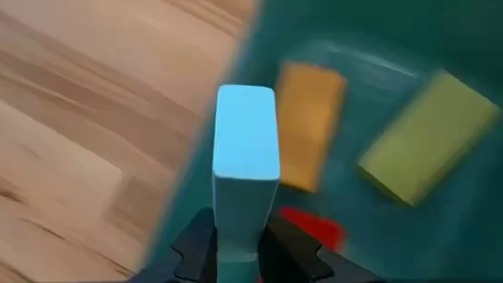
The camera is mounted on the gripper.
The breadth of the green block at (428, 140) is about 3.4 cm.
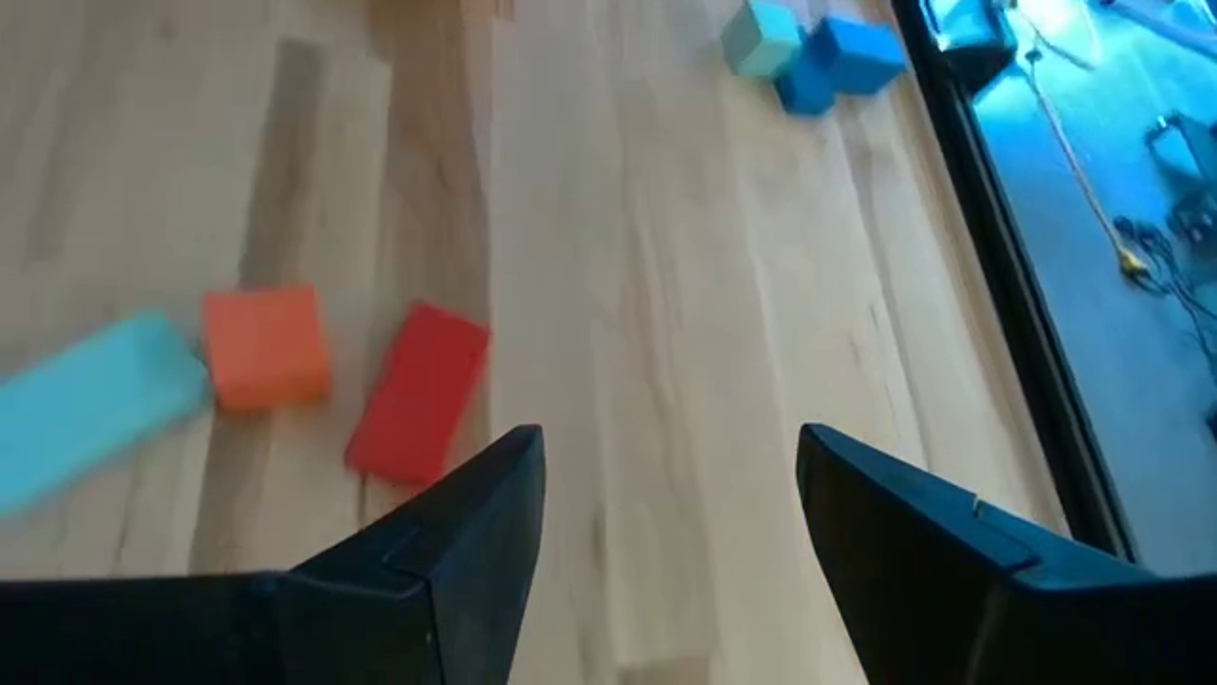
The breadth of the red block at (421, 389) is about 3.1 cm.
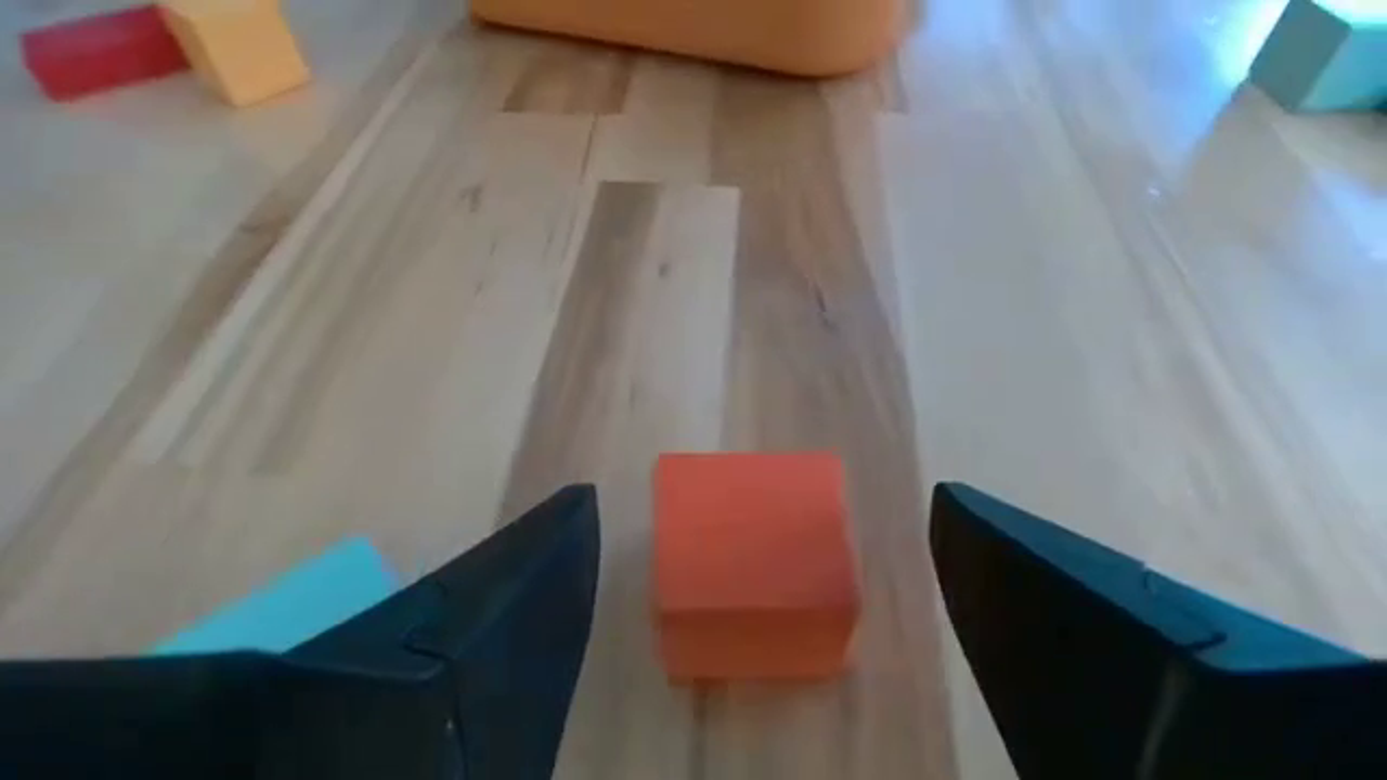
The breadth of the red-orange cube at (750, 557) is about 3.0 cm.
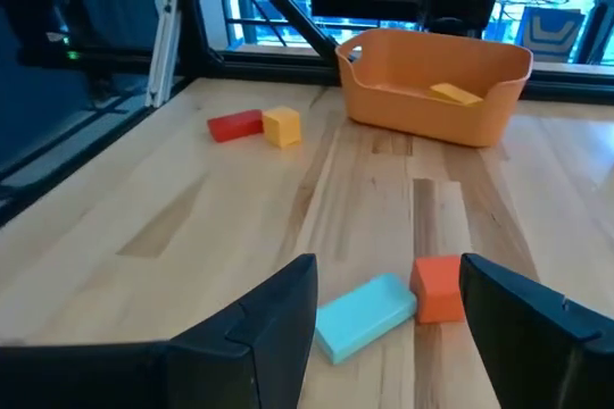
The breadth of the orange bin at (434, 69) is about 18.7 cm.
